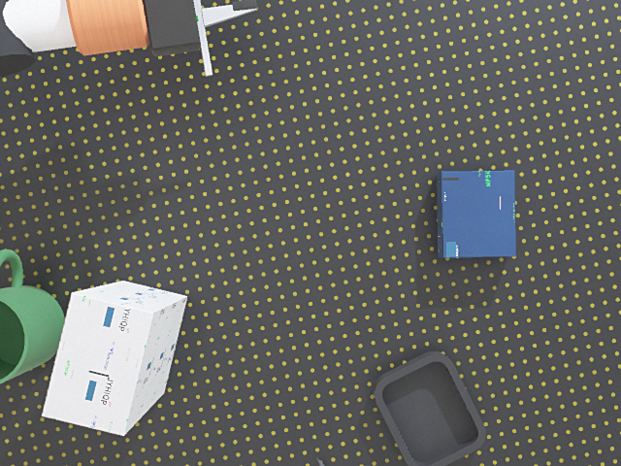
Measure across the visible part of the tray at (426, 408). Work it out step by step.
True size: about 10.5 cm
Edges: (404, 363), (453, 460)
Size in pixels = sqrt((453 - 404)^2 + (460 - 363)^2) = 109 px
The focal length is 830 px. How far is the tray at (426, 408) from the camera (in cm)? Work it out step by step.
Distance = focal length * true size / size in pixels = 830 * 10.5 / 109 = 80.0 cm
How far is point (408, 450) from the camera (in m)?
0.822
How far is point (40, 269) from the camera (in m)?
0.826
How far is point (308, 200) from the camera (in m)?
0.827
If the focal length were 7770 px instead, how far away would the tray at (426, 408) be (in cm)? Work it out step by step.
Distance = focal length * true size / size in pixels = 7770 * 10.5 / 109 = 748.5 cm
